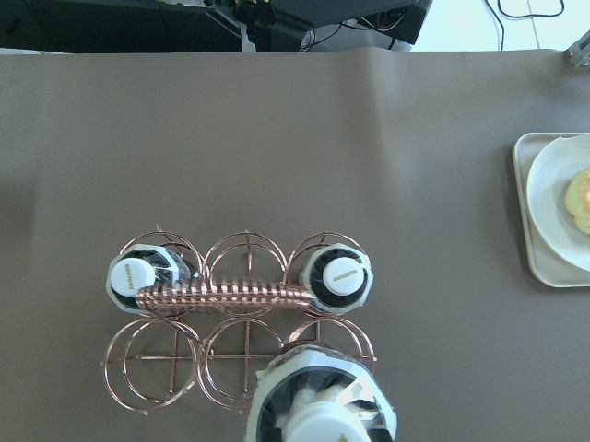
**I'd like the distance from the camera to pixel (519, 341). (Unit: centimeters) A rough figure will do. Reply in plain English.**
As far as I can tell, pixel (519, 341) is 55 centimetres from the camera.

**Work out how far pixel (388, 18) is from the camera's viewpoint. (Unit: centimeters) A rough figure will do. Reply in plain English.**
Seen from the camera, pixel (388, 18) lies at a depth of 72 centimetres.

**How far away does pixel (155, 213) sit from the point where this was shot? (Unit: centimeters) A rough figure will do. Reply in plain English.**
The estimated depth of pixel (155, 213) from the camera is 55 centimetres.

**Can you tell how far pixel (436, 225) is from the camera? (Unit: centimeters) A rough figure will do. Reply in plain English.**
Relative to the camera, pixel (436, 225) sits at a depth of 58 centimetres.

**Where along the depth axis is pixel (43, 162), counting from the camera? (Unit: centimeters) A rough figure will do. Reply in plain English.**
The estimated depth of pixel (43, 162) from the camera is 56 centimetres.

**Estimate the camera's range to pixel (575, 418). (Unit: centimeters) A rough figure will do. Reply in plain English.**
The distance between the lens and pixel (575, 418) is 53 centimetres.

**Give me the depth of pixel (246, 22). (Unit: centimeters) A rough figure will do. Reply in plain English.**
The depth of pixel (246, 22) is 61 centimetres.

